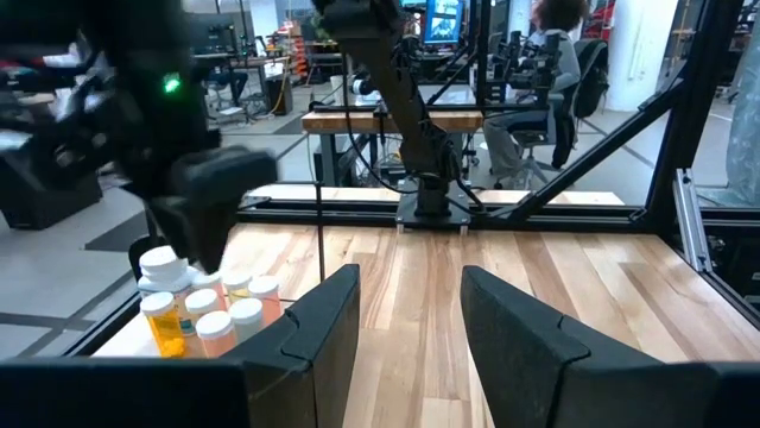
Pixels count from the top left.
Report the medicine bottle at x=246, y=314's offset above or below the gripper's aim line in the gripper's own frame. 13.3cm down
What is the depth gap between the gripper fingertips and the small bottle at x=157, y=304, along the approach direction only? 19.5cm
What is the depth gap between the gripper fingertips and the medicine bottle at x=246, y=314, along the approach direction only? 17.9cm
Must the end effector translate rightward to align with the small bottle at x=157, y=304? No
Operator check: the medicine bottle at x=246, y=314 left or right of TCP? Left
